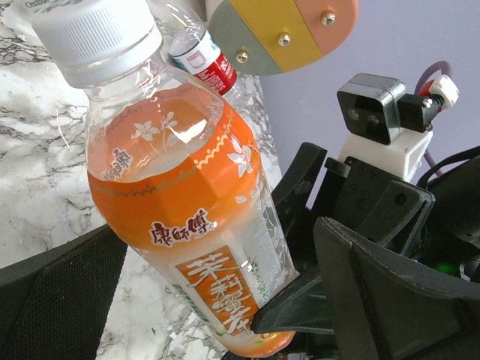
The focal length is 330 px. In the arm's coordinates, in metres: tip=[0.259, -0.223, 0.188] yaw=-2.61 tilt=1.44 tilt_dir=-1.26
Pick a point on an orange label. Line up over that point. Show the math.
Orange label: pixel (212, 273)
Spot straight below the gripper: (220, 224)
Error right in the image ≈ -0.005 m
Error up in the image ≈ -0.023 m
Image right, in the arm's axes = (cos(yaw), sin(yaw)) = (cos(-2.61), sin(-2.61)) = (-0.862, -0.507)
Image up, in the arm's axes = (-sin(yaw), cos(yaw)) = (0.507, -0.862)
Move = error right × image right + error up × image up = -0.005 × (-0.862, -0.507) + (-0.023) × (0.507, -0.862) = (-0.007, 0.022) m
Goal = tip + move = (0.259, -0.223) + (-0.007, 0.022) = (0.252, -0.201) m
Length of the move = √((-0.007)² + 0.022²) = 0.023 m
Lined up before the move (within 0.02 m)? 0.023 ≥ 0.02, so no
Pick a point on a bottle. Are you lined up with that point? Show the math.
Bottle: pixel (181, 195)
Spot straight below the gripper: (220, 224)
Error right in the image ≈ -0.048 m
Error up in the image ≈ -0.007 m (measured in the arm's xy plane; from this camera angle, the point appears above the landing spot)
Image right, in the arm's axes = (cos(yaw), sin(yaw)) = (cos(-2.61), sin(-2.61)) = (-0.862, -0.507)
Image up, in the arm's axes = (-sin(yaw), cos(yaw)) = (0.507, -0.862)
Move = error right × image right + error up × image up = -0.048 × (-0.862, -0.507) + (-0.007) × (0.507, -0.862) = (0.038, 0.030) m
Goal = tip + move = (0.259, -0.223) + (0.038, 0.030) = (0.297, -0.193) m
Length of the move = √(0.038² + 0.030²) = 0.048 m
Lined up (within 0.02 m)? 0.048 ≥ 0.02, so no
